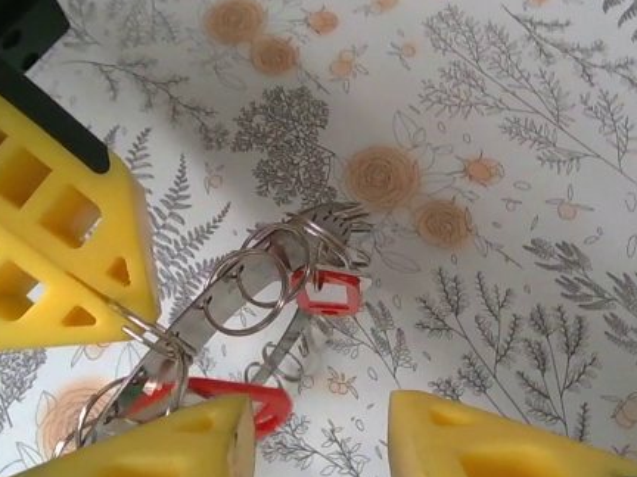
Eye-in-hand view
- camera range to the spot at pixel (114,92) (meters): 0.348
- the spot at pixel (403,0)/the spot at pixel (589,205) closer to camera: spot at pixel (589,205)
- camera depth of the spot at pixel (67,414) (meters): 0.279
- camera-to-spot at pixel (636,302) distance (meters): 0.280
- the spot at pixel (34,427) z distance from camera (meters): 0.278
